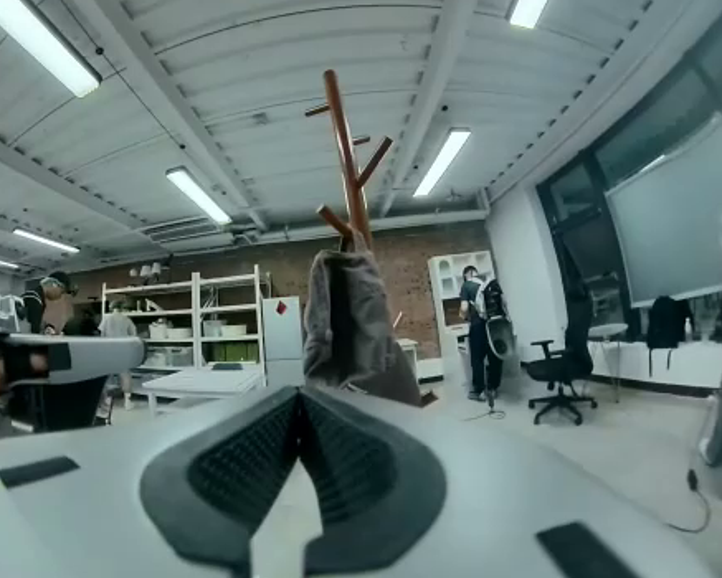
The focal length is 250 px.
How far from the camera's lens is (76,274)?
2.972 m

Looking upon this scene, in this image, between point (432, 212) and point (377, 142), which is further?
point (432, 212)

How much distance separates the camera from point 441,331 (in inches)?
141.89

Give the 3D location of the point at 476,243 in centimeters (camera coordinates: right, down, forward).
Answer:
(186.8, -69.2, 394.5)

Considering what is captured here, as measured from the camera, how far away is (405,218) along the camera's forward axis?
11.943 ft

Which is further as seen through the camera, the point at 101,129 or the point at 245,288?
the point at 245,288

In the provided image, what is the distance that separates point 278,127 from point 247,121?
0.282m

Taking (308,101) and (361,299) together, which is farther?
(308,101)

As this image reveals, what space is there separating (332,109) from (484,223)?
4.194 meters

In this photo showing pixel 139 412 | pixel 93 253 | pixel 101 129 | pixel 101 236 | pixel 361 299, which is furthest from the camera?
pixel 93 253

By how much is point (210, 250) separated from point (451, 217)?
3880mm

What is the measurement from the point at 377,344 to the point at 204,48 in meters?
1.872

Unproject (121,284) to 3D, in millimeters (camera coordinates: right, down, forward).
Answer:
(-4139, 23, 3128)

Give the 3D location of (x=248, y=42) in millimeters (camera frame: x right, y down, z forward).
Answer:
(-595, -1496, 985)

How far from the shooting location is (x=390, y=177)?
2.879 meters

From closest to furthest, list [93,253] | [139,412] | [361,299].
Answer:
[361,299], [139,412], [93,253]

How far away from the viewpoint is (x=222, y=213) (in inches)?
93.63

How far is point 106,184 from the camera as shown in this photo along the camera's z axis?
168.9 cm

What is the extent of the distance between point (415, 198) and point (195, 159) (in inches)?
119.27

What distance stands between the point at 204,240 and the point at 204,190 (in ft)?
5.213

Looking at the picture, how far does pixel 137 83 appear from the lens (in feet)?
2.933

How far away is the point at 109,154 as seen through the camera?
1352 millimetres

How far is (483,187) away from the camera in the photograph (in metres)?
3.710
